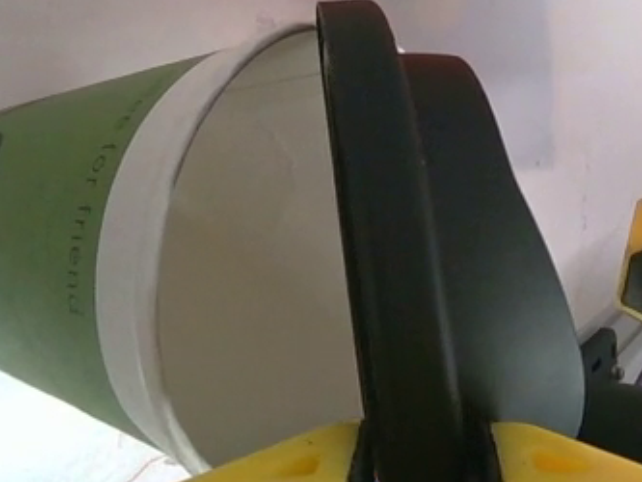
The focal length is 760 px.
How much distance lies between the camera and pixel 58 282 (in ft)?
0.404

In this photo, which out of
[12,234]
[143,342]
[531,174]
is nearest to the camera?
[143,342]

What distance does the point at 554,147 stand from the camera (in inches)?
18.65

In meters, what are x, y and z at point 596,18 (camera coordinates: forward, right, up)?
(0.529, 0.203, 0.164)

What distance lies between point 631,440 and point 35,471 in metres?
0.344

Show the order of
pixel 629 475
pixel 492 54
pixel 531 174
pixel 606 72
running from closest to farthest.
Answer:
pixel 629 475 → pixel 492 54 → pixel 531 174 → pixel 606 72

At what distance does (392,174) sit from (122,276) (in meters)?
0.045

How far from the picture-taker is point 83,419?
0.227 metres

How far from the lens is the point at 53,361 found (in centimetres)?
13.1

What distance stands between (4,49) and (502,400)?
0.548 ft

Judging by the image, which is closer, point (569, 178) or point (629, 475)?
point (629, 475)

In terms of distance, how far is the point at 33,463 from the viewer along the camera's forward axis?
0.216 m

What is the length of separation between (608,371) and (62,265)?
19.70 inches

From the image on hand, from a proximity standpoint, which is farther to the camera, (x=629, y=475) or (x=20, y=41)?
(x=20, y=41)

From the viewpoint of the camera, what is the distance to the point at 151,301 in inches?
4.24

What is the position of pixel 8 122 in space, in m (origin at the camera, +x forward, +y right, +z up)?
(0.162, -0.063, 0.025)

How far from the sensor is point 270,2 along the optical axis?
27.3 cm

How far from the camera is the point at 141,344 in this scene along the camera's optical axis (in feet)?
0.354

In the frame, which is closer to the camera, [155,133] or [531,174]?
[155,133]

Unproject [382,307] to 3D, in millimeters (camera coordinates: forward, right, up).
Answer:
(83, 7, -7)

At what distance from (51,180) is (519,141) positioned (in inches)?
13.71

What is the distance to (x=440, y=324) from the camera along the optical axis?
0.268ft
